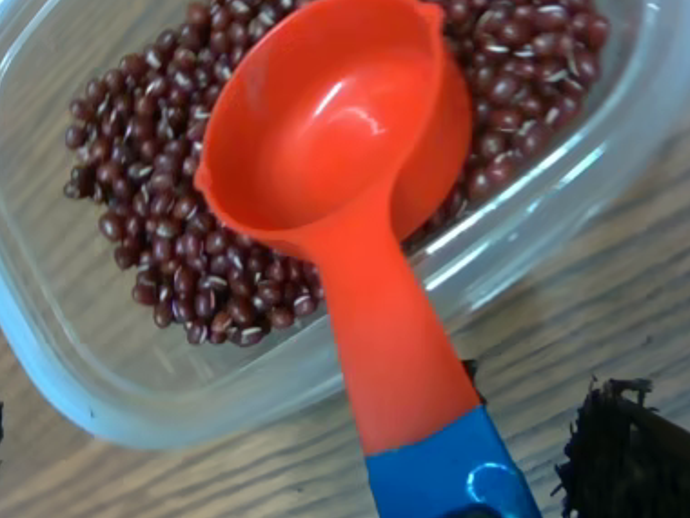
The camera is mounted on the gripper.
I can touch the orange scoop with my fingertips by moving 0.5 inches right, 1.0 inches up and 3.0 inches forward.
